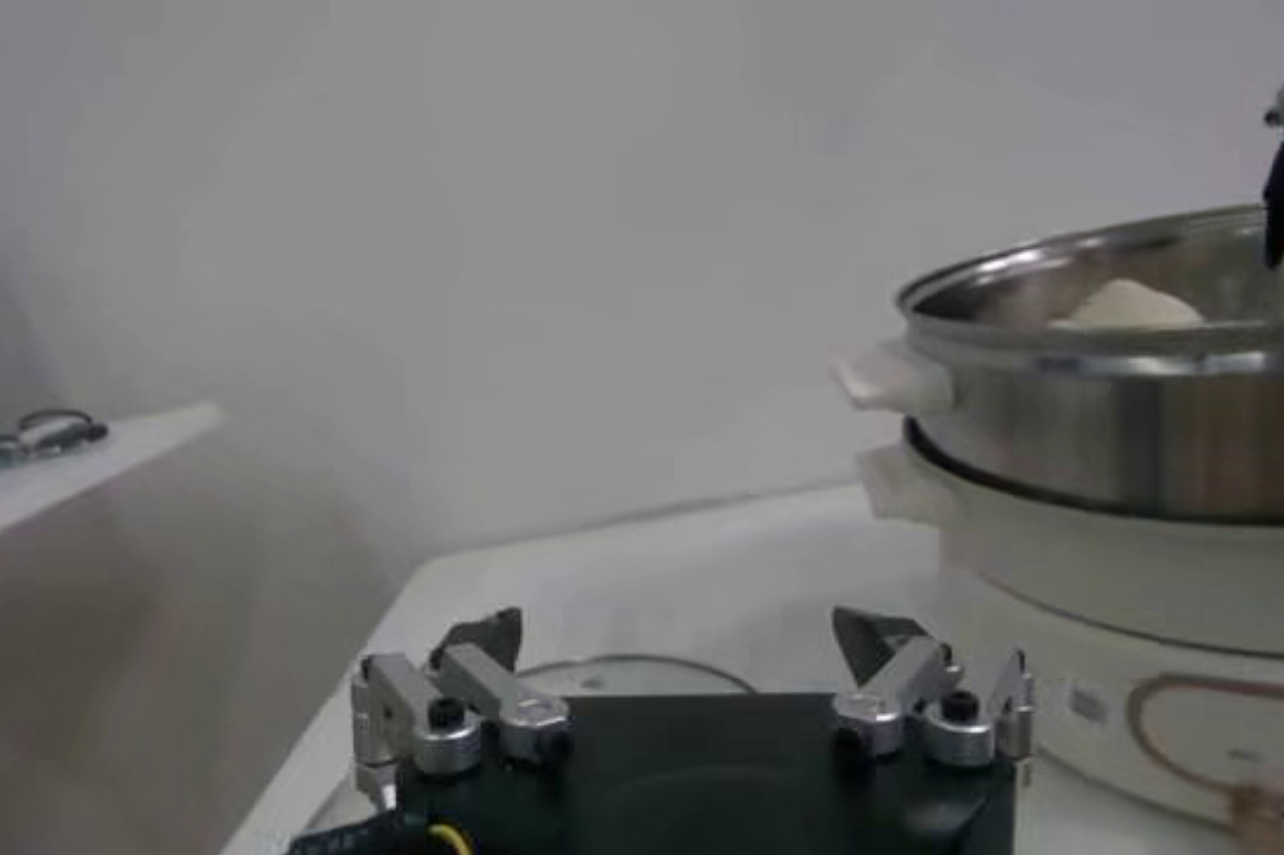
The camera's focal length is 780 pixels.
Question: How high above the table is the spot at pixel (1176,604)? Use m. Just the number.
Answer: 0.112

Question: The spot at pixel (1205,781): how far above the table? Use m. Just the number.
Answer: 0.036

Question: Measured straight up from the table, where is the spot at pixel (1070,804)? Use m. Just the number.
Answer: 0.000

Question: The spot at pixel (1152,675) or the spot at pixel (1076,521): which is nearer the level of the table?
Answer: spot at pixel (1152,675)

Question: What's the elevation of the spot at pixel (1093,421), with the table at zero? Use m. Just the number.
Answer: 0.186

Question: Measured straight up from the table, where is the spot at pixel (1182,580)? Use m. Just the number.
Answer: 0.123

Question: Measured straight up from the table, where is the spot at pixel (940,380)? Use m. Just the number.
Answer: 0.193

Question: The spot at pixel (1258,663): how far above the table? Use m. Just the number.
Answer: 0.092

